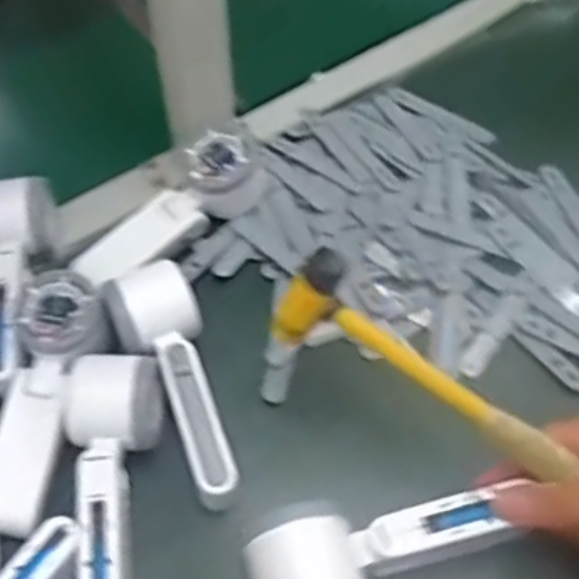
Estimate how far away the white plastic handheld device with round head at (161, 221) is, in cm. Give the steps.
Opposite edges: (95, 285), (246, 138)
Actual size ≈ 15.6 cm
Size in pixels = sqrt((246 - 95)^2 + (285 - 138)^2) = 211 px
Focal length ≈ 780 px
Depth = focal length * actual size / size in pixels = 780 * 15.6 / 211 = 57.7 cm
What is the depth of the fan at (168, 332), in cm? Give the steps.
Opposite edges: (133, 269), (228, 506)
Actual size ≈ 16.5 cm
Size in pixels = sqrt((228 - 133)^2 + (506 - 269)^2) = 255 px
Depth = focal length * actual size / size in pixels = 780 * 16.5 / 255 = 50.5 cm
